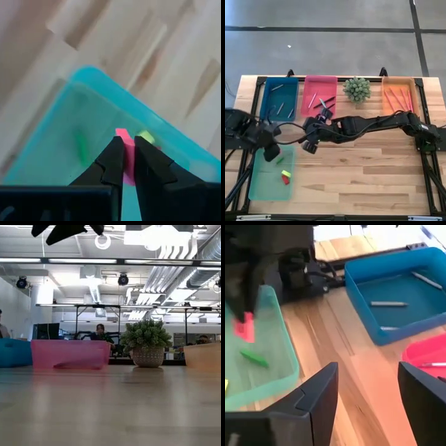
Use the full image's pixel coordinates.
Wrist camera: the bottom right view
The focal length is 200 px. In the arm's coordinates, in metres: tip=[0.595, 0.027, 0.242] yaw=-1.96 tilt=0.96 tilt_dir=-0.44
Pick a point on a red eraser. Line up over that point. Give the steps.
Red eraser: at (245, 327)
Where the gripper would land: (347, 435)
Gap right in the picture: about -0.127 m
Gap up in the picture: about 0.087 m
Picture right, in the arm's axes = (cos(yaw), sin(yaw)) = (cos(-1.96), sin(-1.96)) = (-0.379, -0.925)
Picture up, in the arm's axes = (-sin(yaw), cos(yaw)) = (0.925, -0.379)
Move = gap right * picture right + gap up * picture up = -0.127 * (-0.379, -0.925) + 0.087 * (0.925, -0.379) = (0.129, 0.085) m
Target = tip + move = (0.595, 0.027) + (0.129, 0.085) = (0.724, 0.112) m
Distance to move = sqrt(0.129^2 + 0.085^2) = 0.154 m
Already lined up (within 0.02 m)? 0.154 >= 0.02, so no
